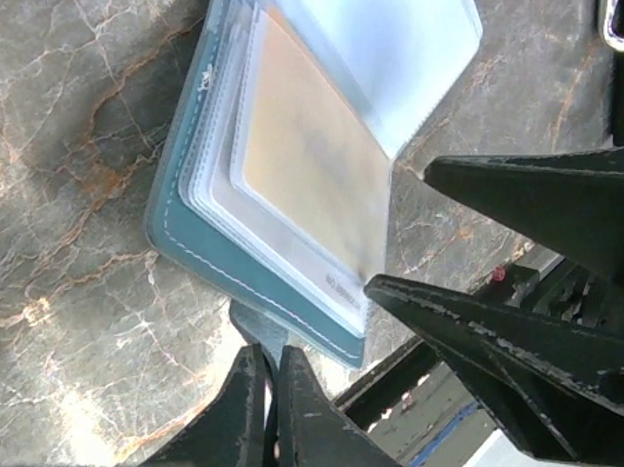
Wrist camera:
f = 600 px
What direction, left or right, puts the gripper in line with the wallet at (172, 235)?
Left.

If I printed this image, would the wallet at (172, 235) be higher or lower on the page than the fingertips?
Higher.

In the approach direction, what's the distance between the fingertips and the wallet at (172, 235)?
~0.013 m.

